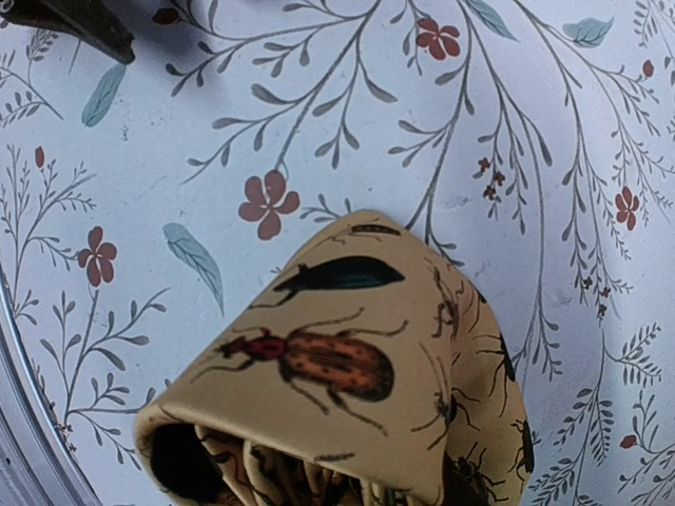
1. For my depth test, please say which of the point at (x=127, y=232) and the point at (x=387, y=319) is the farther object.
I think the point at (x=127, y=232).
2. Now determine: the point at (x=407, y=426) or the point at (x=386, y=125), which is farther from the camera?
The point at (x=386, y=125).
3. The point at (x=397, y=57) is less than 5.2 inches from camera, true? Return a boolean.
True
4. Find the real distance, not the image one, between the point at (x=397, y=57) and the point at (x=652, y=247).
Close to 4.6 inches.
